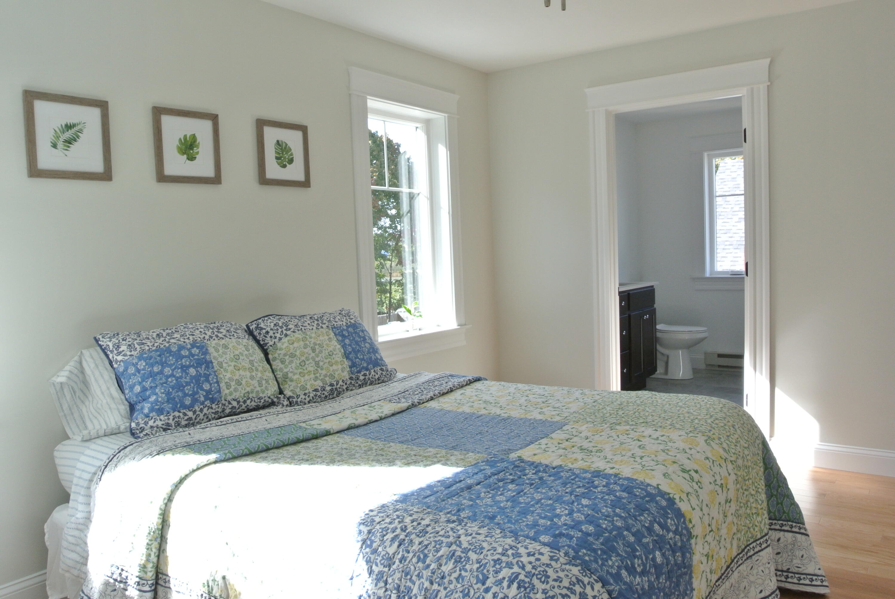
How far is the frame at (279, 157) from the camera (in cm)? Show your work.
Endpoints: (282, 121), (282, 185)
Real size ≈ 30.4 cm
Size in pixels = 185 − 121 = 64 px
Focal length ≈ 670 px
Depth = focal length × real size ÷ size in pixels = 670 × 30.4 ÷ 64 = 318.2 cm
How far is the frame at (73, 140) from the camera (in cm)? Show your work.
Endpoints: (67, 95), (67, 178)
Real size ≈ 29.9 cm
Size in pixels = 178 − 95 = 83 px
Depth = focal length × real size ÷ size in pixels = 670 × 29.9 ÷ 83 = 241.4 cm
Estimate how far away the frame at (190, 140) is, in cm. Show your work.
Endpoints: (186, 110), (186, 183)
Real size ≈ 30.2 cm
Size in pixels = 183 − 110 = 73 px
Depth = focal length × real size ÷ size in pixels = 670 × 30.2 ÷ 73 = 277.2 cm
